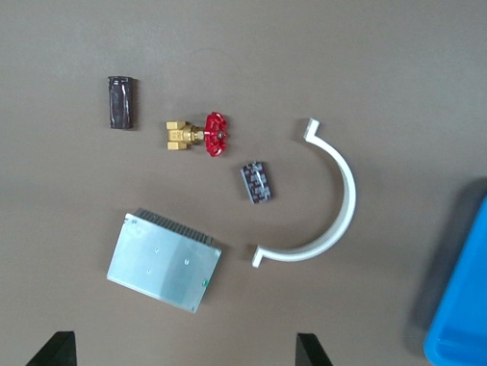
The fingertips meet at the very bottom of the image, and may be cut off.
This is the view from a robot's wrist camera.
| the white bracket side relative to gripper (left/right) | right |
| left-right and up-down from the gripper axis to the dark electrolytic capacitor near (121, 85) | 0.095 metres left and 0.188 metres up |
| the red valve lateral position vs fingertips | 0.018 metres right |
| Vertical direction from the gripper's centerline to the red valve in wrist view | up |
